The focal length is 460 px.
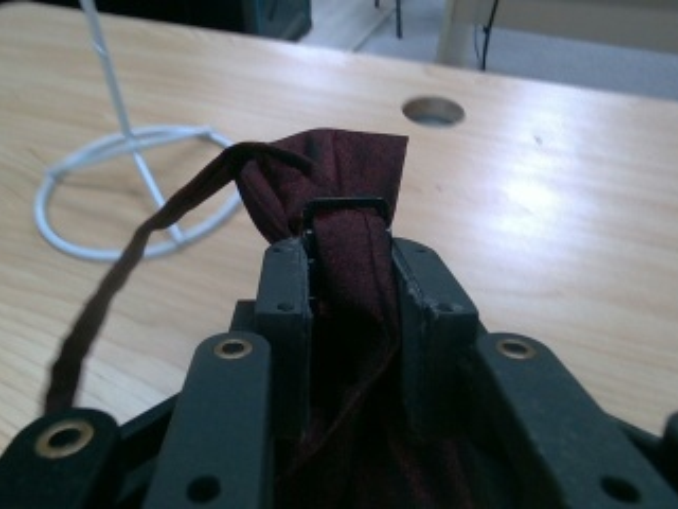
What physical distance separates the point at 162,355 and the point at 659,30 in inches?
61.34

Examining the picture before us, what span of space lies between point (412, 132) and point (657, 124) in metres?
0.19

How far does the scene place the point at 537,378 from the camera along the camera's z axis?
6.5 cm

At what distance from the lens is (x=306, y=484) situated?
87 millimetres

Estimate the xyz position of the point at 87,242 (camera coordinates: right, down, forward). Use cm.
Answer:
(-14.7, -0.7, 26.0)

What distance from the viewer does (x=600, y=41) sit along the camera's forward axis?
1.32 metres

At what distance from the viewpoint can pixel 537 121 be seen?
36.0 cm

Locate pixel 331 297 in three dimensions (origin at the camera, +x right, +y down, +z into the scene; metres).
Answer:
(-0.002, 0.009, 0.097)

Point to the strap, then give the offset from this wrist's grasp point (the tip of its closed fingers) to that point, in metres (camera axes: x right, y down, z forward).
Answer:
(111,287), offset (-0.124, 0.011, 0.126)

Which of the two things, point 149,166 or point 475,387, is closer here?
point 475,387

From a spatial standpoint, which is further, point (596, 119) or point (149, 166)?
point (596, 119)

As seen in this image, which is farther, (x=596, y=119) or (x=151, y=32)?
(x=151, y=32)

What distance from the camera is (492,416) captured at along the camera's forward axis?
0.214 ft

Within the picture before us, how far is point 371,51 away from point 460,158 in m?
1.91

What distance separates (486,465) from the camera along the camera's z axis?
0.07m

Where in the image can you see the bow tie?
(348,200)

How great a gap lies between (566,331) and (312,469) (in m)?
0.18

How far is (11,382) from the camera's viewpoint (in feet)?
0.65

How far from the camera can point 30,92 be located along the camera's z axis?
0.39 metres
